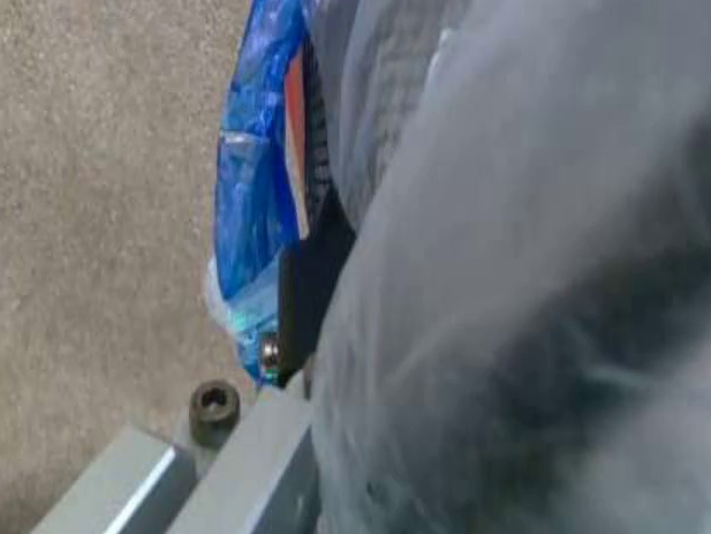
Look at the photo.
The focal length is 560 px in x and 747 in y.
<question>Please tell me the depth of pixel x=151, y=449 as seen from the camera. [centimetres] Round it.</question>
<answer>8 centimetres</answer>
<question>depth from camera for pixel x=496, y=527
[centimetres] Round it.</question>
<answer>7 centimetres</answer>
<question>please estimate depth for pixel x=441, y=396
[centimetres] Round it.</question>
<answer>7 centimetres</answer>
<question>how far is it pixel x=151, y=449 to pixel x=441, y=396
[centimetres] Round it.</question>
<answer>4 centimetres</answer>
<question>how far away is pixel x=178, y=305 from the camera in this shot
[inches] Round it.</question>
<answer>14 inches</answer>
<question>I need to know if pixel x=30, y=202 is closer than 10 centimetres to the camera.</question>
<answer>no</answer>
